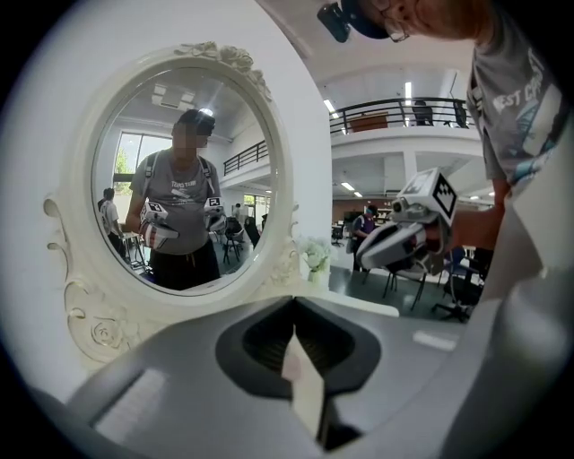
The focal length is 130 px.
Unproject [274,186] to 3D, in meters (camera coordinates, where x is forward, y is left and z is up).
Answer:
(0.449, 0.053, 0.153)

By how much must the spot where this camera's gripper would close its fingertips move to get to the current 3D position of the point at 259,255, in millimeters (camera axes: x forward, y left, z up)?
(291, 101, -25)

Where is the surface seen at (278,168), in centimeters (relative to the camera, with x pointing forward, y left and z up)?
(42.8, 4.0, 21.0)

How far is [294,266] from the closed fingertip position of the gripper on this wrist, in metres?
0.409

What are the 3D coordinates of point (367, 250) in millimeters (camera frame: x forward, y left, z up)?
(183, -114, -30)

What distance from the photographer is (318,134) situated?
0.732 meters

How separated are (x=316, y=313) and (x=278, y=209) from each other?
39.4 centimetres

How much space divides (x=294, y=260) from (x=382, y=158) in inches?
127.01

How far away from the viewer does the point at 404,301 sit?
4.864 feet

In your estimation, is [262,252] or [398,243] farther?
[262,252]

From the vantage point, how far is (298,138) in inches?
19.66

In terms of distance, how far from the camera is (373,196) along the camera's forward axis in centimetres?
486.8

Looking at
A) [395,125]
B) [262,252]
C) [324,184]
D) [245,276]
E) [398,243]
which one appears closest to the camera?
[398,243]

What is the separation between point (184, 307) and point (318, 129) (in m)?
1.036

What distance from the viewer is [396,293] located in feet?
5.547

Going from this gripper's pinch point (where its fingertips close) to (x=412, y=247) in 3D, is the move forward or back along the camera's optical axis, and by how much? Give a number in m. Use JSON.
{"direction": "forward", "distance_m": 0.041}

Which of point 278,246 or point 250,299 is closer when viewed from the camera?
point 250,299

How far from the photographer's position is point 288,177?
437 mm

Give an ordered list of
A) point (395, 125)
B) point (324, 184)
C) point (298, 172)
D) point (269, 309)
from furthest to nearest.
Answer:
point (395, 125) > point (324, 184) > point (298, 172) > point (269, 309)

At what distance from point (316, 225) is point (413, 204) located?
0.564 meters

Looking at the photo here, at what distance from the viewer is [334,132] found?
278.6 cm

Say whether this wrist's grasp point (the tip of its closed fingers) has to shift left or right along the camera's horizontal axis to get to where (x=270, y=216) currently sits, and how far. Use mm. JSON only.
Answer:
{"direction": "left", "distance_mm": 76}

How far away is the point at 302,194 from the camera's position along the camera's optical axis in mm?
561

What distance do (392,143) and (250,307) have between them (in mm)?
3288

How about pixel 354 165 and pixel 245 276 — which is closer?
pixel 245 276

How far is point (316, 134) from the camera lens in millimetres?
687

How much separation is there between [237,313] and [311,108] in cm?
95.8
